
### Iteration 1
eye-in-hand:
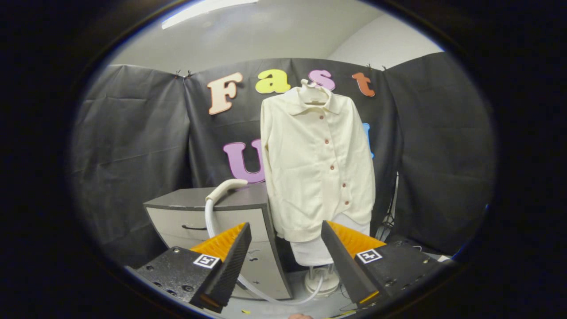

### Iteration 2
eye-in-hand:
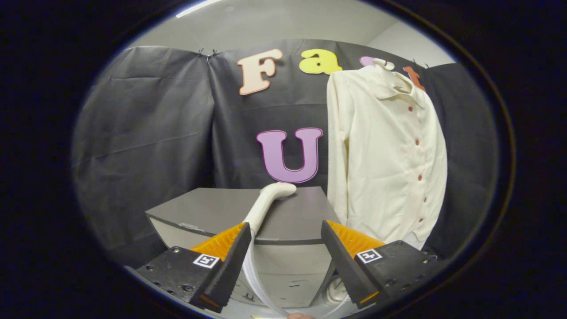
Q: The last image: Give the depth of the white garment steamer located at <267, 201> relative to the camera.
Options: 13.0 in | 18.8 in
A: 13.0 in

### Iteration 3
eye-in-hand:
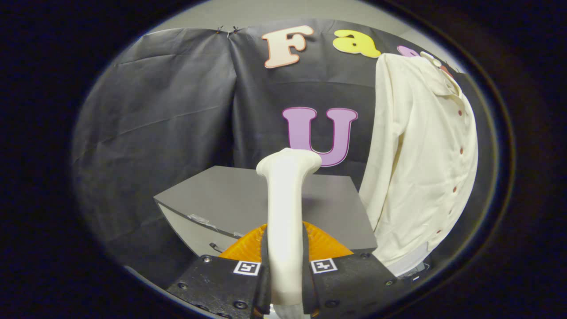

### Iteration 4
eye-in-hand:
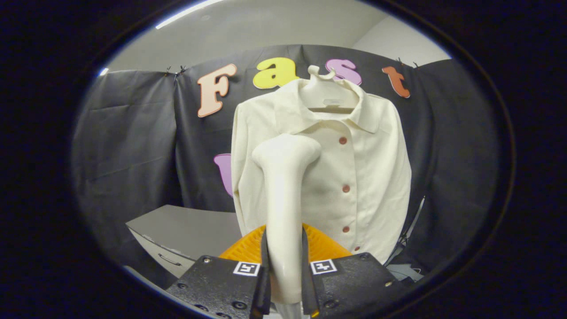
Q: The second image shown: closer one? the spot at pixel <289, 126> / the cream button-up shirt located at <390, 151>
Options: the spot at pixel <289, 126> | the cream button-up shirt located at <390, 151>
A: the cream button-up shirt located at <390, 151>
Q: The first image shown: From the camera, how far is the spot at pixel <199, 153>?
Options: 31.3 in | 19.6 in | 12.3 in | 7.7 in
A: 31.3 in
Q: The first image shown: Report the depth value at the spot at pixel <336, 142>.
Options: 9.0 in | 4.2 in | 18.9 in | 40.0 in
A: 18.9 in
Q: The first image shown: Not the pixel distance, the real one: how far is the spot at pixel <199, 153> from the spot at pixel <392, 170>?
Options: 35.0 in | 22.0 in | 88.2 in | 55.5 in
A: 55.5 in
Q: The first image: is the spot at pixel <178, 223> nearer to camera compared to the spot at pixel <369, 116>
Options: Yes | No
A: Yes
